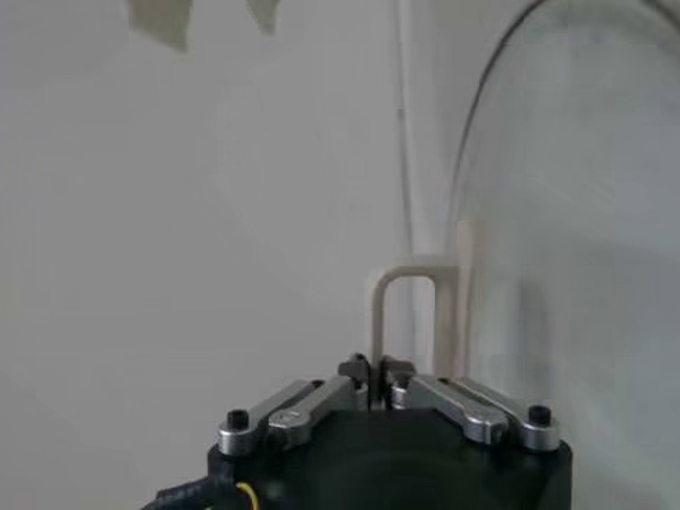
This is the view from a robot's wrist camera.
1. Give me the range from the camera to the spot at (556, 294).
Approximately 8.5 in.
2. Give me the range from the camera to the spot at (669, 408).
Approximately 5.7 in.
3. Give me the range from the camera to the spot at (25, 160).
Approximately 21.9 in.
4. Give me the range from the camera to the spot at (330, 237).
Approximately 23.6 in.
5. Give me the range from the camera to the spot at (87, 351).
Approximately 23.8 in.
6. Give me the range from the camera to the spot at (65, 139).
Approximately 21.9 in.
